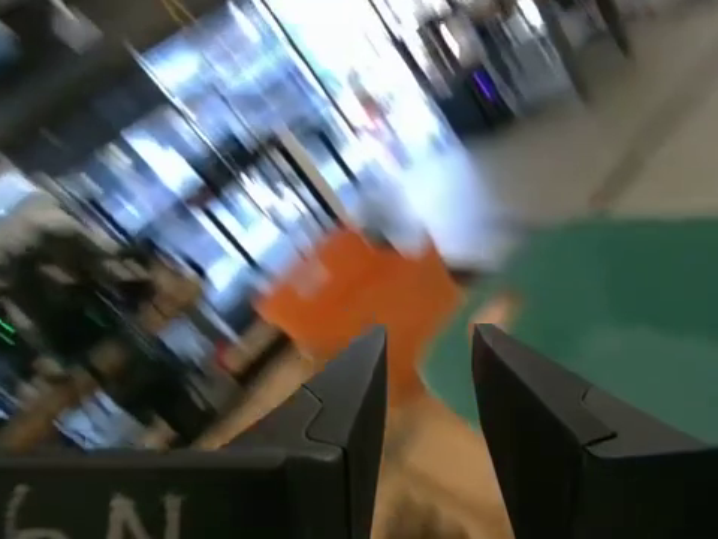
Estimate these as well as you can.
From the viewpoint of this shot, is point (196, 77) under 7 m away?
Yep
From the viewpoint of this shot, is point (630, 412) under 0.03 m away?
Nope
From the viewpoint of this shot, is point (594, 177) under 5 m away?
Yep
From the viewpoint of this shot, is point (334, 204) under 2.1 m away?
Nope
